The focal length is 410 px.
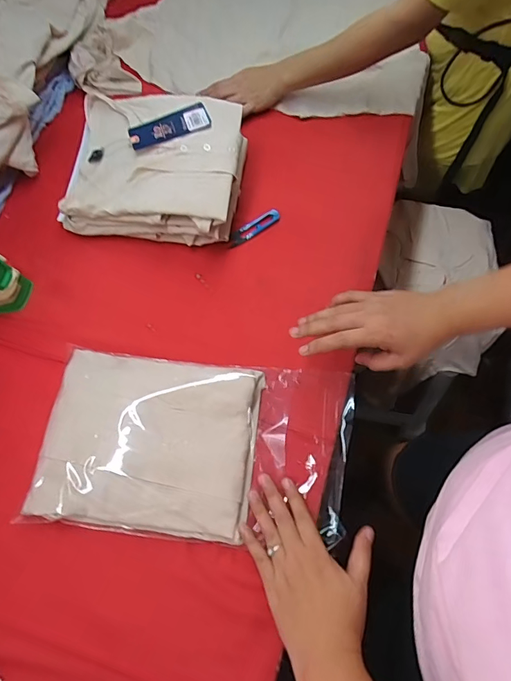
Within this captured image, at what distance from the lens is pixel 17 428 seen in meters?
0.529

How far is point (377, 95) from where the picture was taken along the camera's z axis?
765 mm

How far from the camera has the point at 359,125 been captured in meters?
0.762

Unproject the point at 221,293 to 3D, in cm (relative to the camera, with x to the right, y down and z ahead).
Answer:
(-5.2, -7.2, 62.2)

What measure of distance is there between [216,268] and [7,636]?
1.666 ft

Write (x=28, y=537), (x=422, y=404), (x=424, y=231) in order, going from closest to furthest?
(x=28, y=537)
(x=424, y=231)
(x=422, y=404)

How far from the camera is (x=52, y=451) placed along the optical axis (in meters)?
0.481

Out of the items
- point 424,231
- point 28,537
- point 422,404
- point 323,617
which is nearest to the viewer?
point 323,617

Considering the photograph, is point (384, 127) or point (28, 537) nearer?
point (28, 537)

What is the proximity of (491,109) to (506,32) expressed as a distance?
14.0 centimetres

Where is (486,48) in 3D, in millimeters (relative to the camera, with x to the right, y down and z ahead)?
(432, -546, 764)

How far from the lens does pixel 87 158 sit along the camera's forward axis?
62.6 cm

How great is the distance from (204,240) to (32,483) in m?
0.393

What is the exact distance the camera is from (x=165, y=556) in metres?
0.467

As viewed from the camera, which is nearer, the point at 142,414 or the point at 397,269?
the point at 142,414

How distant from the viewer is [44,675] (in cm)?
41.6

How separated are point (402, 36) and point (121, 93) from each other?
1.689 ft

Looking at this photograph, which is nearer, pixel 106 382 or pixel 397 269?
pixel 106 382

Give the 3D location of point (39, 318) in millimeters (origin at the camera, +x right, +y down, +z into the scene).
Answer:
(-310, -31, 587)

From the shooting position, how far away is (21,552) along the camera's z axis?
1.531 feet

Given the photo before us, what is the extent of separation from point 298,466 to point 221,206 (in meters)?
0.367

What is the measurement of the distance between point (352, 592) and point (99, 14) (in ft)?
3.434

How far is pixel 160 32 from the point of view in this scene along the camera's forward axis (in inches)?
33.80
